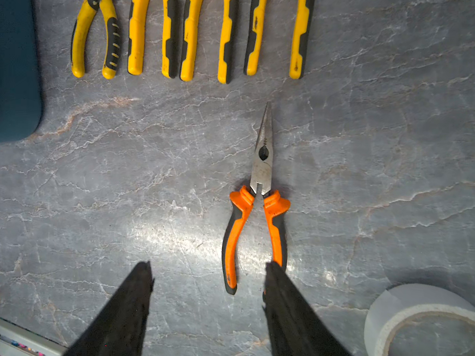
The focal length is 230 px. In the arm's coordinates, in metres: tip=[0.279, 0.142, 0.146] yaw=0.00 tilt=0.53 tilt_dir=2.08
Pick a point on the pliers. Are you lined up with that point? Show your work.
Pliers: pixel (275, 203)
Going straight down, the gripper lands at: (241, 206)
Offset right in the picture ≈ 0.029 m
Offset up in the picture ≈ 0.004 m
Picture right, in the arm's axes = (cos(yaw), sin(yaw)) = (cos(0.00), sin(0.00)) = (1.000, 0.000)
Picture up, in the arm's axes = (-sin(yaw), cos(yaw)) = (0.000, 1.000)
Move = offset right * picture right + offset up * picture up = 0.029 * (1.000, 0.000) + 0.004 * (0.000, 1.000) = (0.029, 0.004) m
Target = tip + move = (0.279, 0.142) + (0.029, 0.004) = (0.308, 0.146) m
Length of the move = sqrt(0.029^2 + 0.004^2) = 0.029 m
Lined up (within 0.02 m)? 0.029 >= 0.02, so no
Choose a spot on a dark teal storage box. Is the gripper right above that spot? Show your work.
Dark teal storage box: pixel (20, 121)
Going straight down, the gripper lands at: (241, 206)
Offset right in the picture ≈ -0.252 m
Offset up in the picture ≈ 0.075 m
Picture right, in the arm's axes = (cos(yaw), sin(yaw)) = (cos(0.00), sin(0.00)) = (1.000, 0.000)
Picture up, in the arm's axes = (-sin(yaw), cos(yaw)) = (0.000, 1.000)
Move = offset right * picture right + offset up * picture up = -0.252 * (1.000, 0.000) + 0.075 * (0.000, 1.000) = (-0.252, 0.075) m
Target = tip + move = (0.279, 0.142) + (-0.252, 0.075) = (0.027, 0.217) m
Length of the move = sqrt((-0.252)^2 + 0.075^2) = 0.263 m
Lined up (within 0.02 m)? 0.263 >= 0.02, so no
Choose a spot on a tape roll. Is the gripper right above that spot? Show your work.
Tape roll: pixel (410, 302)
Going straight down, the gripper lands at: (241, 206)
Offset right in the picture ≈ 0.126 m
Offset up in the picture ≈ -0.059 m
Picture right, in the arm's axes = (cos(yaw), sin(yaw)) = (cos(0.00), sin(0.00)) = (1.000, 0.000)
Picture up, in the arm's axes = (-sin(yaw), cos(yaw)) = (0.000, 1.000)
Move = offset right * picture right + offset up * picture up = 0.126 * (1.000, 0.000) + (-0.059) * (0.000, 1.000) = (0.126, -0.059) m
Target = tip + move = (0.279, 0.142) + (0.126, -0.059) = (0.405, 0.083) m
Length of the move = sqrt(0.126^2 + (-0.059)^2) = 0.139 m
Lined up (within 0.02 m)? 0.139 >= 0.02, so no
